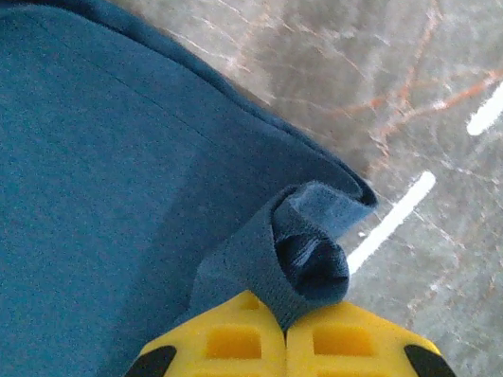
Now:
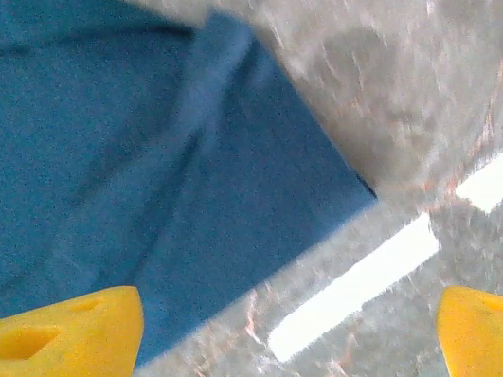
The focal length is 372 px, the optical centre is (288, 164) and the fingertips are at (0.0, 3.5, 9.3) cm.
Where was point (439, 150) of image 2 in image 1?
[379, 52]
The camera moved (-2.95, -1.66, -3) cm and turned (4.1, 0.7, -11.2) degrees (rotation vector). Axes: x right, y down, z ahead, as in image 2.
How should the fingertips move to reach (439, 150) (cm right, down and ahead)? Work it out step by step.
In image 1: (379, 52)
Lens distortion: small
Without the rotation = (379, 52) rotated by (-4.1, -0.7, 11.2) degrees = (390, 99)
Shift in y = 99 - 150 = -51 px
Pixels from centre = 99 - 164 = -65 px
Depth = (focal length × move down - pixels from centre × move ahead) / shift = (372 × (-1.66) - (-65) × (-3)) / (-51) = (-617.52 - 195) / (-51) = -812.52 / (-51) = 15.9 cm
Right of the camera = (x - centre x) × depth / focal length = (439 - 288) × 15.9 / 372 = 6.5 cm
Down from the camera = (y - centre y) × depth / focal length = (150 - 164) × 15.9 / 372 = -0.6 cm
Offset = (right, down, depth) - fingertips = (6.5, -0.6, 15.9) - (0.0, 3.5, 9.3) = (6.5, -4.1, 6.6) cm
Between the fingers? no
